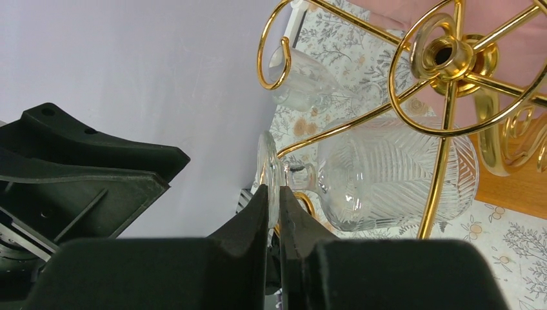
Input: Is point (217, 103) nearer the camera than point (474, 261) is? (Y/N)
Output: N
Input: Is point (231, 89) nearer the camera than point (32, 39) is? (Y/N)
Output: N
Input: the camera and point (307, 133) more than 100 centimetres apart? (Y/N)
Output: N
Input: So how far away from us is point (324, 19) in this picture? (Unit: cm) Round it. Don't use digits.
Output: Sixty-four centimetres
